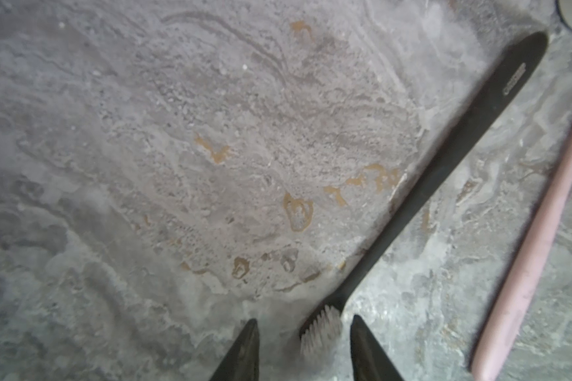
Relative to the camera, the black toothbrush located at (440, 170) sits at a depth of one hundred seven millimetres.
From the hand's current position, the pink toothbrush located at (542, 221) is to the right.
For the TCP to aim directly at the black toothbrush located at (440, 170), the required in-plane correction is sixty-five millimetres right and fifty-two millimetres up.
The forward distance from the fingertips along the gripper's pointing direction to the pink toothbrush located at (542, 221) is thirty-seven millimetres.
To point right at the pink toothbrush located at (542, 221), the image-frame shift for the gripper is up.
